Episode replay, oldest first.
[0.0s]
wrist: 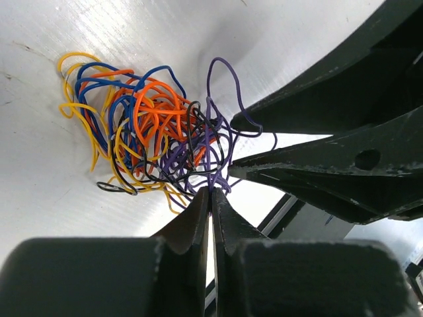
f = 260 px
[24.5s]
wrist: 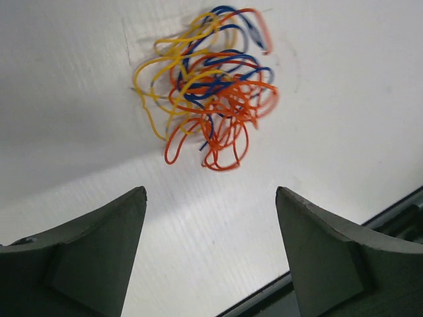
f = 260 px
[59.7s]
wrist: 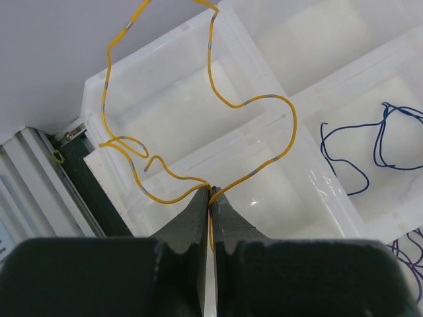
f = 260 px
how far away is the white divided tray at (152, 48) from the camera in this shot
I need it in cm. 23.6 cm.
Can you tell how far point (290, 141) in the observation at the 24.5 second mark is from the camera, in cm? 22.1 cm.
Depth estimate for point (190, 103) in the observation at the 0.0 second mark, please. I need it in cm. 16.7 cm.
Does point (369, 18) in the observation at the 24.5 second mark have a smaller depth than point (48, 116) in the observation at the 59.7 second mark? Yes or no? Yes.
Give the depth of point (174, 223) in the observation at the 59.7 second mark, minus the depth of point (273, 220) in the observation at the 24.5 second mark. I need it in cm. -16.3 cm.
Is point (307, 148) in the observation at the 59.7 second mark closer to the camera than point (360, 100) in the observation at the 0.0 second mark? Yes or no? No.
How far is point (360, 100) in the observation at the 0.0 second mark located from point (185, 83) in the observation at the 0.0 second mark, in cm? 10.3 cm.
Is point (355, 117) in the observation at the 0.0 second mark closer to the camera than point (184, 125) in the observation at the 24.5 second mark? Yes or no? Yes.
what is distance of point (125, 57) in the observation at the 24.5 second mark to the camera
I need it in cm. 14.5 cm.
